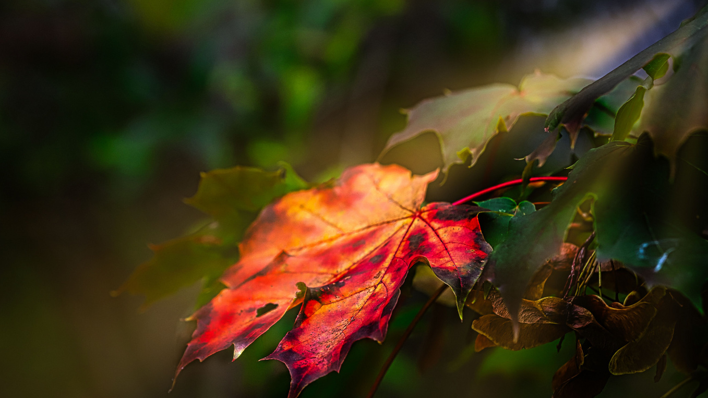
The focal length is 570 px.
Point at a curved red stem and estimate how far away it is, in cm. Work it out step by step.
Position in the image: (506, 186)
Edge pixels: (452, 203), (565, 177)
Apparent span = √((565 - 452)² + (203 - 177)²) = 116 px
Real span ≈ 4.4 cm
Depth = focal length × real span / apparent span = 570 × 4.4 / 116 = 21.6 cm
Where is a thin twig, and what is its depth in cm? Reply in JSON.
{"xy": [393, 354], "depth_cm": 22.3}
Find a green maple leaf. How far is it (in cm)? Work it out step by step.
Position in the image: (483, 115)
Edge pixels: (385, 145), (588, 81)
Apparent span = √((588 - 385)² + (145 - 81)²) = 213 px
Real span ≈ 9.8 cm
Depth = focal length × real span / apparent span = 570 × 9.8 / 213 = 26.2 cm
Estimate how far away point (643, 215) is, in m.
0.158
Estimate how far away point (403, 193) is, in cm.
23.0
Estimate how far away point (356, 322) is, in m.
0.180
